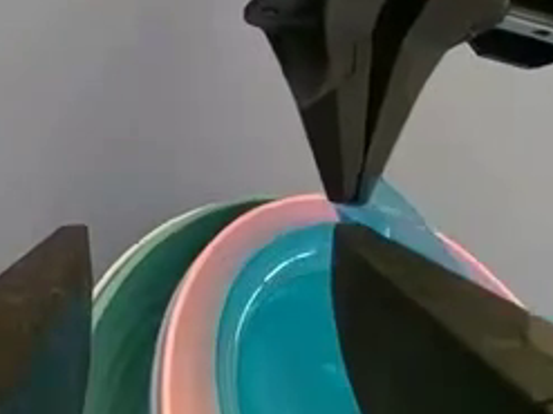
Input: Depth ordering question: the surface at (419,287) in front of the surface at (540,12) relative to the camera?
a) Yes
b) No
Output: a
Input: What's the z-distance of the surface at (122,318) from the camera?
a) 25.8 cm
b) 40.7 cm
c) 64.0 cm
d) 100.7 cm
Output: a
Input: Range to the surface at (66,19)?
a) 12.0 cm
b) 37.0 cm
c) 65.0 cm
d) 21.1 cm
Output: b
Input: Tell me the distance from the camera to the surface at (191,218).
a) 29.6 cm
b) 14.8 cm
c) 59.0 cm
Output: a
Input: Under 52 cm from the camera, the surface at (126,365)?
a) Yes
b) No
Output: a
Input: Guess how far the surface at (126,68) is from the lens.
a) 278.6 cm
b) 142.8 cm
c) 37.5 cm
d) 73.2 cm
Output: c
